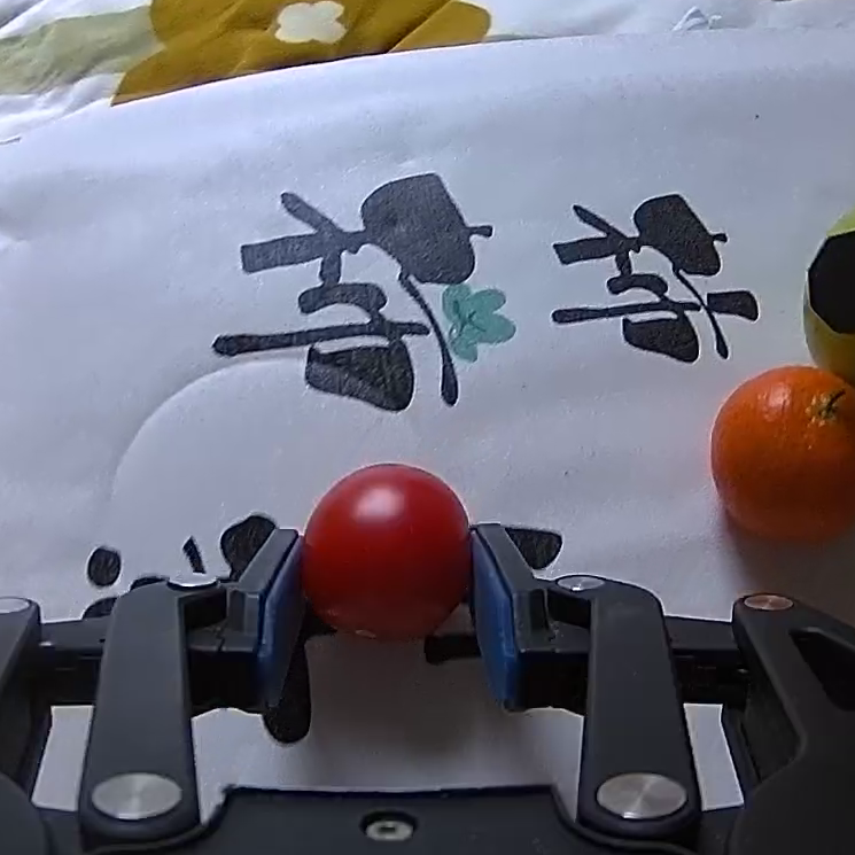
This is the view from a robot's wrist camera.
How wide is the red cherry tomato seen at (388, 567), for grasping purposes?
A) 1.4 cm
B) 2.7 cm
B
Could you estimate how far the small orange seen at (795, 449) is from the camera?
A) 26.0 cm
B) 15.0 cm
B
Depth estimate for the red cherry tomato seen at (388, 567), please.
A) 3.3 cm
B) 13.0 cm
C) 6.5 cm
B
